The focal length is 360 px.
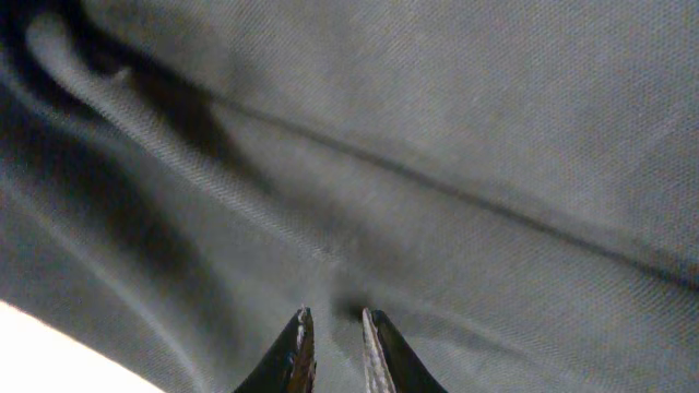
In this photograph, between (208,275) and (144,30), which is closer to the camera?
(144,30)

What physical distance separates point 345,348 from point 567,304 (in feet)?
0.203

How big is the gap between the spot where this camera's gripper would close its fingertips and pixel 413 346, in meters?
0.023

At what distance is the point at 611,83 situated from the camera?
75mm

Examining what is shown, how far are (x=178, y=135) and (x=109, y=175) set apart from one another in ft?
0.109

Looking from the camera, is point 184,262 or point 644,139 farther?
point 184,262

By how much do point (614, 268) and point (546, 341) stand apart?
0.025m

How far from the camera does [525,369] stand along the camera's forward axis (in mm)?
99

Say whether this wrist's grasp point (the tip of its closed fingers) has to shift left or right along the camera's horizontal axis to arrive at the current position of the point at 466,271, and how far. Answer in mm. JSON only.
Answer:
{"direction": "right", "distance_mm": 31}

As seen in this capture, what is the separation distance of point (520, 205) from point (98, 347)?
0.151m

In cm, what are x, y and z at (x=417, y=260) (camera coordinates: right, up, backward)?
(1.9, -1.7, -9.4)

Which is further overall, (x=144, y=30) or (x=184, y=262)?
(x=184, y=262)

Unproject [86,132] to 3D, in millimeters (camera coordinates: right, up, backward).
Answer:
(-80, 19, -108)

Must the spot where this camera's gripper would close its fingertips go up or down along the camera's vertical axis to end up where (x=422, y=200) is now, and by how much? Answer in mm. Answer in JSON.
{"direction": "up", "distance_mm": 34}

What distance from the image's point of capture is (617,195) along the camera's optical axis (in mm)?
80

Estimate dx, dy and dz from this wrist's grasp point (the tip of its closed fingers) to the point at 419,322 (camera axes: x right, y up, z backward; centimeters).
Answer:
(2.1, -0.1, -0.4)

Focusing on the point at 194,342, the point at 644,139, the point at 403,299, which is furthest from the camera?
the point at 194,342

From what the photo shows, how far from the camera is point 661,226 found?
0.079 meters

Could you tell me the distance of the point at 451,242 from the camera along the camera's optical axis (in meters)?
0.091

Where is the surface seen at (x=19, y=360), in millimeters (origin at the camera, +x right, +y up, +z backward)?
(-134, -68, -144)

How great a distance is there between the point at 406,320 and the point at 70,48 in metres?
0.119

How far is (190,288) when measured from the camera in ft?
0.380

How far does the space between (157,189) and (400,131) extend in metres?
0.078

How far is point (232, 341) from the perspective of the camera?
0.385 ft

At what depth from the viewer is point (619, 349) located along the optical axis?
0.087m

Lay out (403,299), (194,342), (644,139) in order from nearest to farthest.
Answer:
(644,139)
(403,299)
(194,342)

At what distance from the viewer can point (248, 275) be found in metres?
0.111
